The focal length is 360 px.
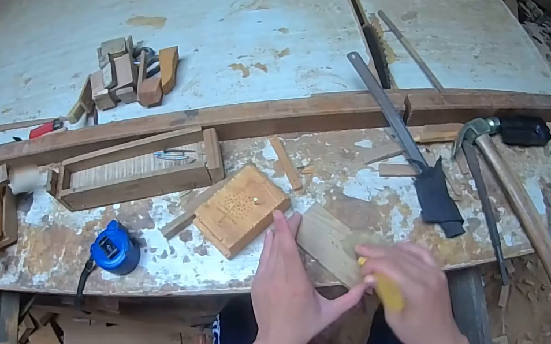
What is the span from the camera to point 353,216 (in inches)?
18.43

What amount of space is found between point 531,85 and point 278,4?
572 millimetres

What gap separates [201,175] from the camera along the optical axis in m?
0.488

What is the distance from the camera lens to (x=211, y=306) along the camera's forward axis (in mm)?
1160

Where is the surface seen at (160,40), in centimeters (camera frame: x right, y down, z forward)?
(-24.1, -27.8, 68.6)

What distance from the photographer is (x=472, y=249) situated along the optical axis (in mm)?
432

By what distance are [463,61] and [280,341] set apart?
0.608 metres

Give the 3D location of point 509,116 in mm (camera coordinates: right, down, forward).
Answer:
(403, -102, 513)

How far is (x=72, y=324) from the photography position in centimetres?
100.3

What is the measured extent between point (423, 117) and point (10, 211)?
2.325 feet

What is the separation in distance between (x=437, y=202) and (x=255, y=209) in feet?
0.801

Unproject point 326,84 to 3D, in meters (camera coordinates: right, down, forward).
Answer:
(0.086, -0.150, 0.589)

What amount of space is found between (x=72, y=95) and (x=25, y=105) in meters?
0.140

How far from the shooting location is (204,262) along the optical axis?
449 millimetres

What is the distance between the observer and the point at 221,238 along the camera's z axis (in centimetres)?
42.6

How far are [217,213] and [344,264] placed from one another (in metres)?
0.171

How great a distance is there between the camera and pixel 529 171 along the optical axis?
487 millimetres

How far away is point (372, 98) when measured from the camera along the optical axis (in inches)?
20.33
